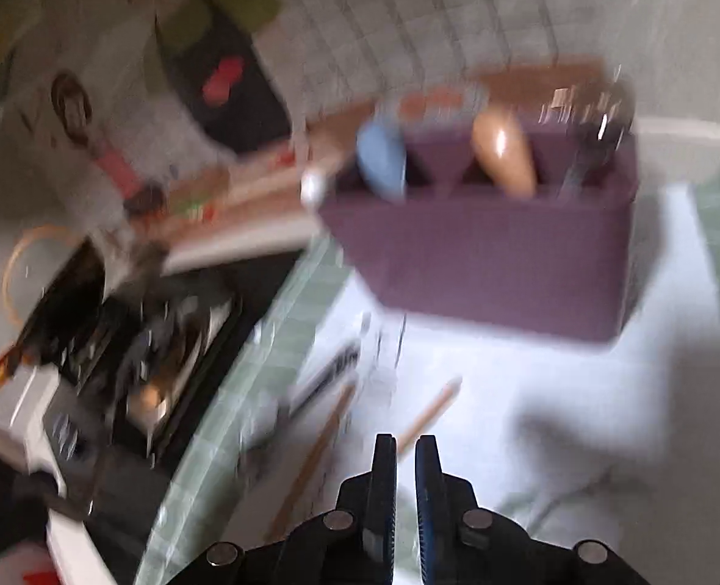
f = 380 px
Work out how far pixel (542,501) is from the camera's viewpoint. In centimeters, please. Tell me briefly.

The distance between the lens and pixel (542,501) is 15 centimeters.

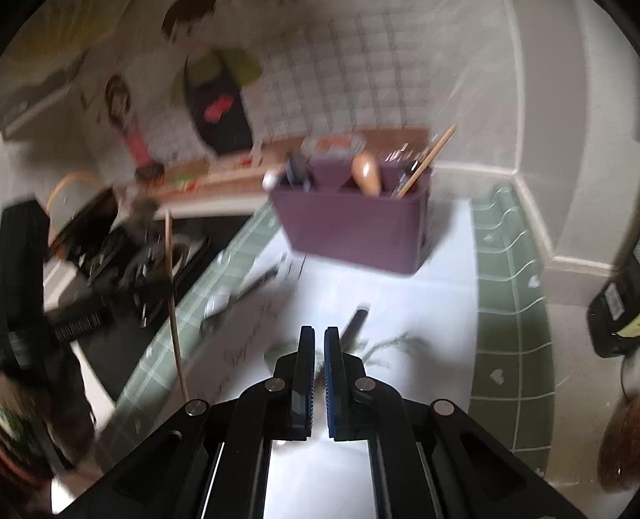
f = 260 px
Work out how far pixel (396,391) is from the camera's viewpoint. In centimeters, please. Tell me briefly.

The distance between the lens and pixel (396,391) is 7 centimeters.

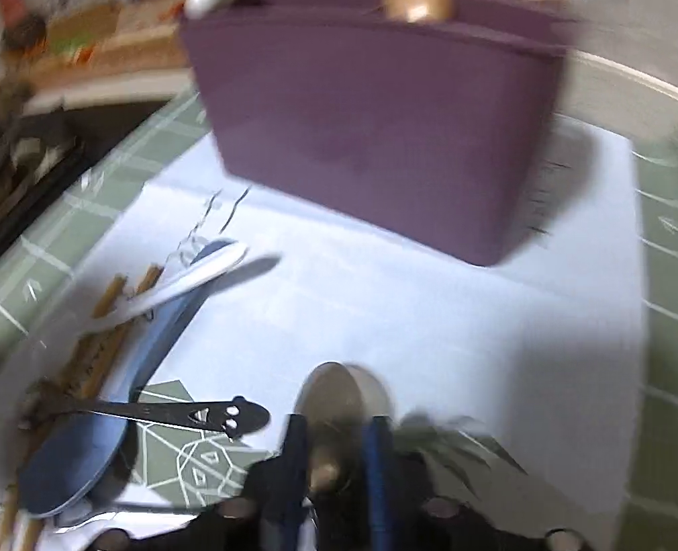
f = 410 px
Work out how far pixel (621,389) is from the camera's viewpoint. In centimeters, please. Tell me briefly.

The distance between the lens and pixel (621,389) is 14 centimeters.

